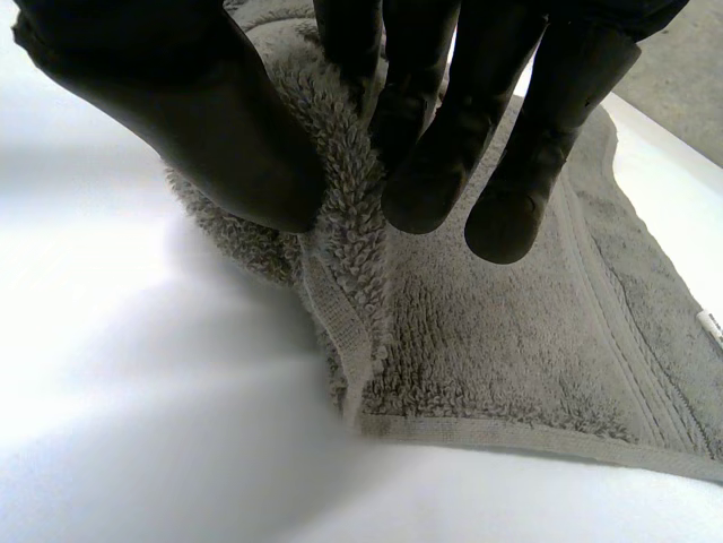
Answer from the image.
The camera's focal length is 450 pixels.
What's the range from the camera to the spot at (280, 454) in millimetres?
about 225 mm
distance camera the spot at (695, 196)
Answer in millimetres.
about 505 mm
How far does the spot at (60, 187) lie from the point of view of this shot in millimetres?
about 291 mm
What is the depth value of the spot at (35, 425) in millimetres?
about 211 mm
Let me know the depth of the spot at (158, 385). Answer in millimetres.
about 231 mm
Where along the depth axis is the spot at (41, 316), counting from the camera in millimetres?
about 241 mm
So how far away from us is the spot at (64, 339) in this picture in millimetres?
about 236 mm
